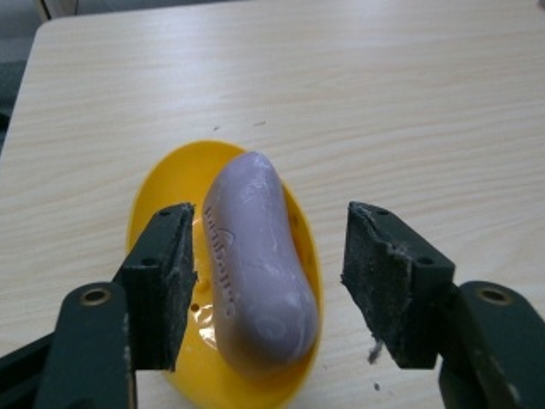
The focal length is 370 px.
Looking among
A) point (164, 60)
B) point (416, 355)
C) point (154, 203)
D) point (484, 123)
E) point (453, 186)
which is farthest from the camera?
point (164, 60)

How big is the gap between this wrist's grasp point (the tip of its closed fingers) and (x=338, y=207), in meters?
0.133

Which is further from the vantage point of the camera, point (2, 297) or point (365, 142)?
point (365, 142)

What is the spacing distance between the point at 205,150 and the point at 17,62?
1.664 metres

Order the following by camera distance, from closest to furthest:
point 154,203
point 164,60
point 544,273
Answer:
point 154,203 → point 544,273 → point 164,60

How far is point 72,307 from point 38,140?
0.818 feet

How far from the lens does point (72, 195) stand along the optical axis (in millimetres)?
231

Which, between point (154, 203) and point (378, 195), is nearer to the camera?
point (154, 203)

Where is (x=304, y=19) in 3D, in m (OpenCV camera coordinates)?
(0.032, -0.191, 0.385)

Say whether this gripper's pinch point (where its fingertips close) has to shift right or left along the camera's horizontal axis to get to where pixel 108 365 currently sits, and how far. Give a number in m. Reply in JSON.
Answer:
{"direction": "left", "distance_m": 0.023}

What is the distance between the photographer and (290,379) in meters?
0.128

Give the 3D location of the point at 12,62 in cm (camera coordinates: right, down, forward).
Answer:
(-105.1, -57.7, 140.1)

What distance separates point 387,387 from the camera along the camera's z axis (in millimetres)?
177

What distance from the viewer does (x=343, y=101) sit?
30.6 cm

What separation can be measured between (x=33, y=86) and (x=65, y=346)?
32.3cm

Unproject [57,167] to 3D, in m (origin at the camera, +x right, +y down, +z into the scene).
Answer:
(-0.150, -0.025, 0.244)

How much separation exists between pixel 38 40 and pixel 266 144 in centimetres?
26.2

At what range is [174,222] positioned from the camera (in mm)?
90

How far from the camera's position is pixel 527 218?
0.804 ft

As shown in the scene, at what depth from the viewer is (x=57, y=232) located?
213 millimetres

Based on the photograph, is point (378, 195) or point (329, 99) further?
point (329, 99)

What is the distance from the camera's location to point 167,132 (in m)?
0.272

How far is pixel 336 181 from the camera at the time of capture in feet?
0.830

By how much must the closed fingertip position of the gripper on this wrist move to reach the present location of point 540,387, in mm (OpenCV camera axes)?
(35, 16, -63)

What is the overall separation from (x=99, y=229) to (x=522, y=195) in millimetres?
273

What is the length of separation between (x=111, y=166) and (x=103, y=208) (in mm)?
37

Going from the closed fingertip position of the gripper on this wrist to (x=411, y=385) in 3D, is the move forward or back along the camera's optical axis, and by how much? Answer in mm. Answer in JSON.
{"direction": "forward", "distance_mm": 65}
